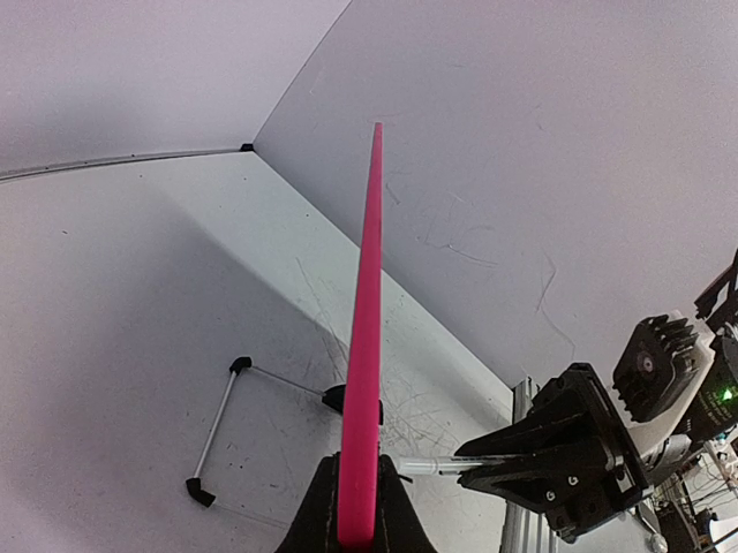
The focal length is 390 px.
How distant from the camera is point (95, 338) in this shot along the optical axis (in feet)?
0.933

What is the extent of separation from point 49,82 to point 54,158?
0.354 ft

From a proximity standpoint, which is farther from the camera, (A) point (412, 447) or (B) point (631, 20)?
(B) point (631, 20)

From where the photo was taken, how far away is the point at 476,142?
2.090 ft

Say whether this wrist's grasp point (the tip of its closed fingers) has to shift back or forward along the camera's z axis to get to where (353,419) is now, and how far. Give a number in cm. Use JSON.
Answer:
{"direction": "back", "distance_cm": 2.4}

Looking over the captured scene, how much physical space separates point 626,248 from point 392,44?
560mm

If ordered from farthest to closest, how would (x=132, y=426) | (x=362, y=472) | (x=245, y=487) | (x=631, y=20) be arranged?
(x=631, y=20) > (x=245, y=487) > (x=132, y=426) > (x=362, y=472)

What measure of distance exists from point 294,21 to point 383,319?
0.527 meters

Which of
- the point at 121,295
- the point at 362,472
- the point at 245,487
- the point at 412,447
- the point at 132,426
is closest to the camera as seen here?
the point at 362,472

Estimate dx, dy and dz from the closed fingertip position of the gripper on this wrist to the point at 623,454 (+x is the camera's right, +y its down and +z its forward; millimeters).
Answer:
(150, 54, 78)

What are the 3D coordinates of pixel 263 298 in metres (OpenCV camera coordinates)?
(-0.116, 0.036, 0.467)

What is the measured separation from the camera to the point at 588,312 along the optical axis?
63.5 cm

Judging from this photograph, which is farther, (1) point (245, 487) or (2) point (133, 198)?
(2) point (133, 198)

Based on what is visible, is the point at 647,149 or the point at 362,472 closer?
the point at 362,472

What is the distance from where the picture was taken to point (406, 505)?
70mm

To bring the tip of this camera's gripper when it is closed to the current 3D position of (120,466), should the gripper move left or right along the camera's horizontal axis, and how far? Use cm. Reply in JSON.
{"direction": "left", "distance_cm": 17.6}

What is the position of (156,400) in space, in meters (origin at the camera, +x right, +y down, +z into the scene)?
(-0.169, 0.110, 0.286)

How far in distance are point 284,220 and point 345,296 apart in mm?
167

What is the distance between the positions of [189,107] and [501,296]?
0.629m

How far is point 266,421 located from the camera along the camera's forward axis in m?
0.344

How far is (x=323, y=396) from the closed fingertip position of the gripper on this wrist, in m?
0.330

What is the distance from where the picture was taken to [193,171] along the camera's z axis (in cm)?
57.0

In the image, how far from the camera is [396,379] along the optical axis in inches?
20.13

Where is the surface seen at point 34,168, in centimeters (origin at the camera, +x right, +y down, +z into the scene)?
(-39.7, -12.3, 35.5)

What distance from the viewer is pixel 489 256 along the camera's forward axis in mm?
679

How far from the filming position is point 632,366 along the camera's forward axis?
0.159 meters

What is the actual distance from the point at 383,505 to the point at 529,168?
2.154 ft
